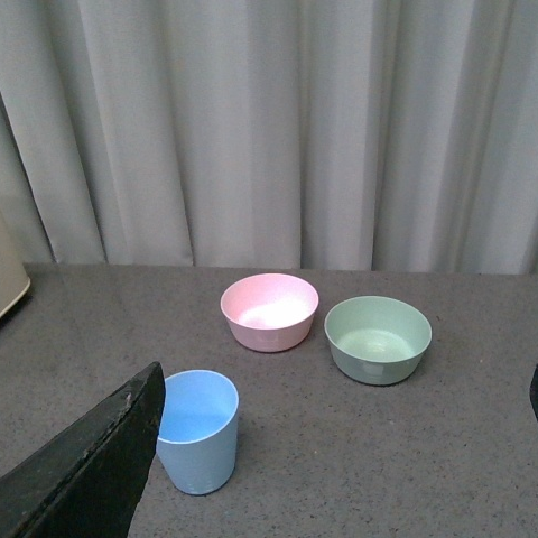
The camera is 0.351 m above the table.
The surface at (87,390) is 0.000 m above the table.
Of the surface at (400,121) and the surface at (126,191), the surface at (400,121) is higher.
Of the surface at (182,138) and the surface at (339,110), the surface at (339,110) is higher.
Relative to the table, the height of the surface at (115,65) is 0.297 m.
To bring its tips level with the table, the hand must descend 0.281 m.
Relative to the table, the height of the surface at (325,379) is 0.000 m.
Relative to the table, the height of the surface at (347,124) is 0.221 m.
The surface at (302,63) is 0.295 m above the table.
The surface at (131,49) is 0.315 m above the table.
